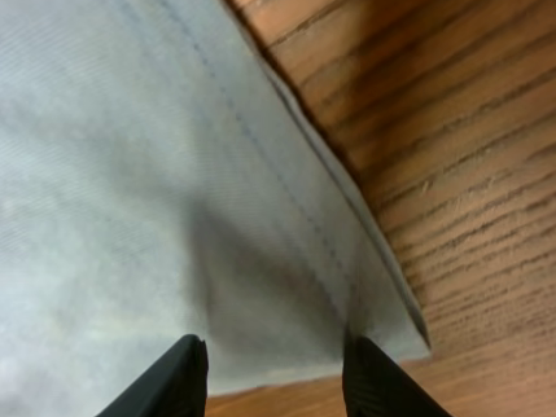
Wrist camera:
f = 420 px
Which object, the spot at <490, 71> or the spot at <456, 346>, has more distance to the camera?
the spot at <456, 346>
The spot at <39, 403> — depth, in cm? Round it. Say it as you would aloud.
sixteen centimetres
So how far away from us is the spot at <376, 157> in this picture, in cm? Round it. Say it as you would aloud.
nine centimetres
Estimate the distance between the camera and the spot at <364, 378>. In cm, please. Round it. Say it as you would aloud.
eight centimetres
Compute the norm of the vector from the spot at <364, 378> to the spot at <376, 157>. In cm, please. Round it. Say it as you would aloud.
four centimetres
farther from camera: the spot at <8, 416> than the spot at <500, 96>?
yes
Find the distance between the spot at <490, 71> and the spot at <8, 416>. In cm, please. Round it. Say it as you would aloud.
twenty centimetres
